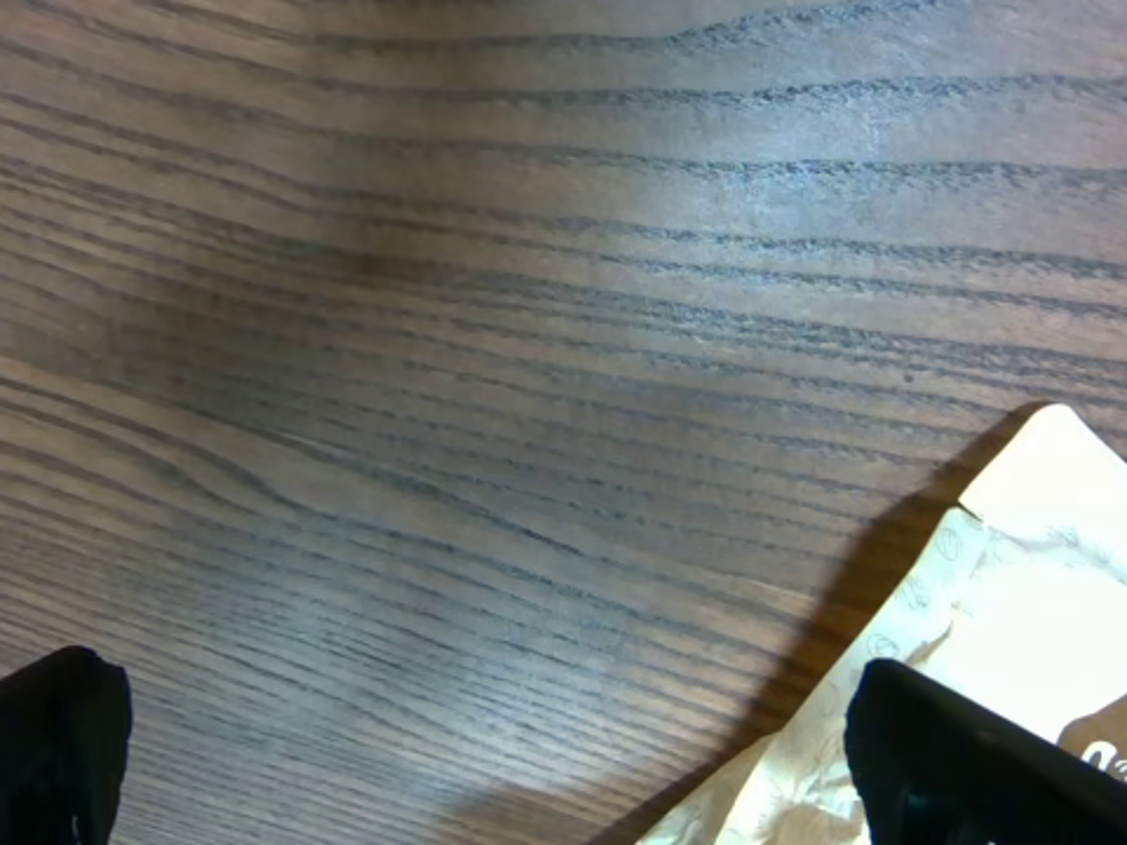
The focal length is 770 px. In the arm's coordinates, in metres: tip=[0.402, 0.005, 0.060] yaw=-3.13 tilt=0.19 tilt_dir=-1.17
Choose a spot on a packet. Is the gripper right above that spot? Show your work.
Packet: pixel (1027, 613)
Spot straight below the gripper: (498, 499)
Gap right in the picture ~ 0.111 m
Gap up in the picture ~ -0.020 m
Picture right, in the arm's axes = (cos(yaw), sin(yaw)) = (cos(-3.13), sin(-3.13)) = (-1.000, -0.012)
Picture up, in the arm's axes = (-sin(yaw), cos(yaw)) = (0.012, -1.000)
Move = gap right * picture right + gap up * picture up = 0.111 * (-1.000, -0.012) + (-0.020) * (0.012, -1.000) = (-0.111, 0.019) m
Target = tip + move = (0.402, 0.005) + (-0.111, 0.019) = (0.291, 0.024) m
Distance to move = sqrt((-0.111)**2 + 0.019**2) = 0.113 m
Lined up (within 0.02 m)? 0.113 >= 0.02, so no
